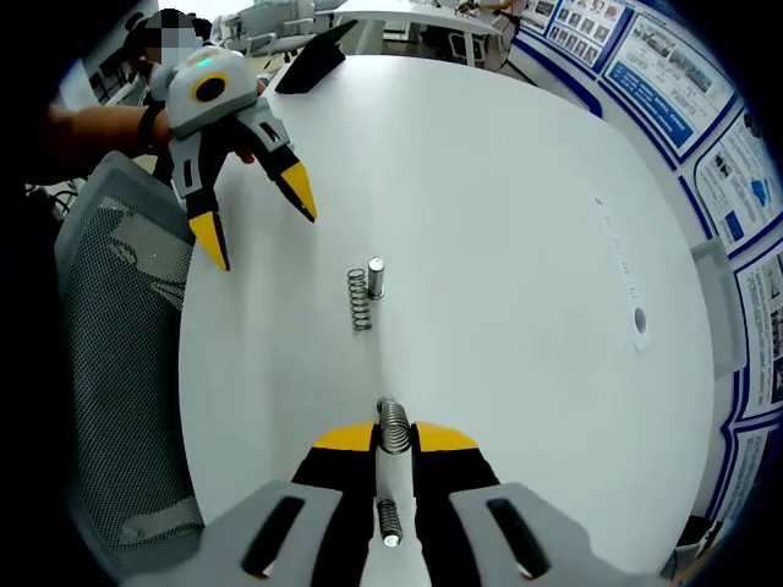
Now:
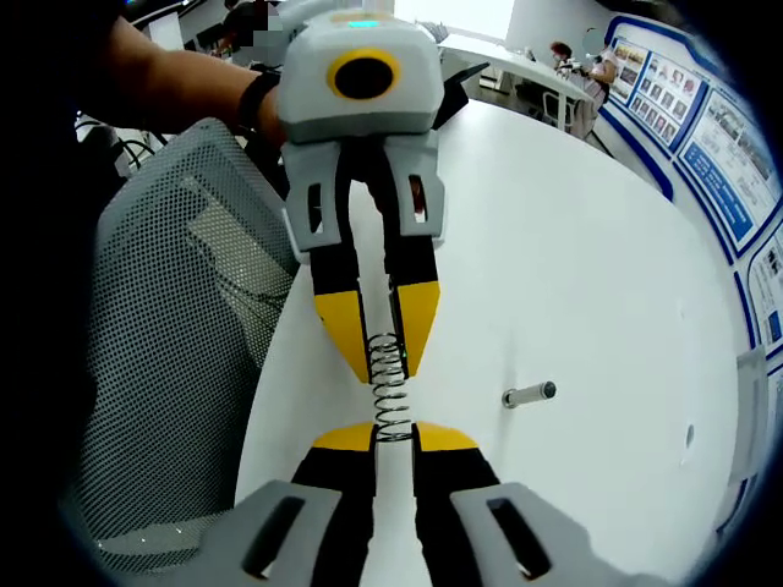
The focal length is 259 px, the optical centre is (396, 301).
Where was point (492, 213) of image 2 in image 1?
[351, 146]
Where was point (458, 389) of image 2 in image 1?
[324, 294]
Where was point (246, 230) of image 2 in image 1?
[153, 223]
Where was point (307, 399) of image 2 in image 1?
[213, 334]
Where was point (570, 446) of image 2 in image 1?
[463, 333]
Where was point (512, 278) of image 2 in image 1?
[368, 192]
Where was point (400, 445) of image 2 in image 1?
[285, 353]
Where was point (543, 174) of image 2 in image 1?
[413, 101]
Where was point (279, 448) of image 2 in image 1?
[203, 382]
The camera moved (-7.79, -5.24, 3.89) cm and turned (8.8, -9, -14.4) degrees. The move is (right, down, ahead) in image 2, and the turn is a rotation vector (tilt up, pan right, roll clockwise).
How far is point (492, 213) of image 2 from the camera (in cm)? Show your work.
In image 1: (351, 146)
Lens distortion: too large to triangulate
Depth ≈ 27.7 cm
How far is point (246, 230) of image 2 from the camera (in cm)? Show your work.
In image 1: (153, 223)
Lens distortion: too large to triangulate
Depth ≈ 19.2 cm
